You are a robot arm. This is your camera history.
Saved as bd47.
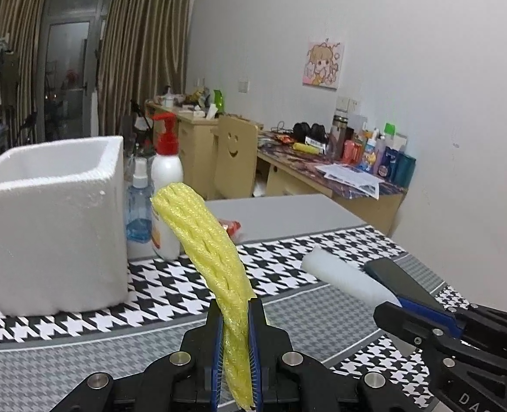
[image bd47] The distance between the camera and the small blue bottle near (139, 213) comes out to fifteen inches.
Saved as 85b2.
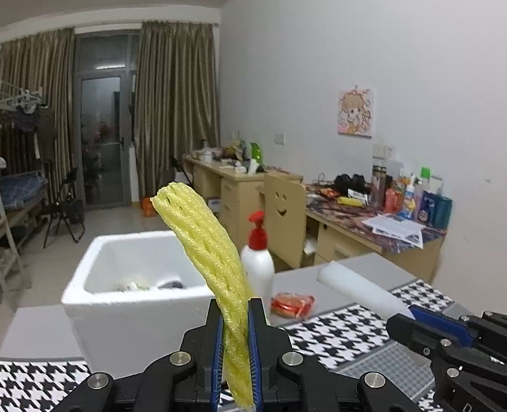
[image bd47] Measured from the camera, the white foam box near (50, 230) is seven inches away.
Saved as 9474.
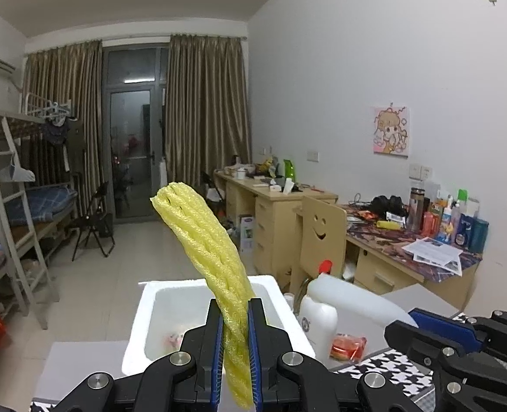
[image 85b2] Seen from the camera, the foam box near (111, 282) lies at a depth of thirteen inches.
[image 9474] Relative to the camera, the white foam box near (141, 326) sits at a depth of nine inches.
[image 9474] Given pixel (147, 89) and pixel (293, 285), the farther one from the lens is pixel (147, 89).
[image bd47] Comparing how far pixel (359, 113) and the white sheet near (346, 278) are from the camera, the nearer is the white sheet near (346, 278).
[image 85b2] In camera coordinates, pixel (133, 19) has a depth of one hundred ten inches.
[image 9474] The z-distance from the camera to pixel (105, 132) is one hundred twenty-five inches.
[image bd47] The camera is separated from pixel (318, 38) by fifty-five inches.
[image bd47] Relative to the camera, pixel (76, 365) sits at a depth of seven inches.
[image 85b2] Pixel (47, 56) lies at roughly ninety-two inches from the camera.
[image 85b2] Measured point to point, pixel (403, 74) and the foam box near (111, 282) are sixty-one inches apart.
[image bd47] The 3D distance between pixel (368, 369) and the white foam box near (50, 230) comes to fourteen inches.
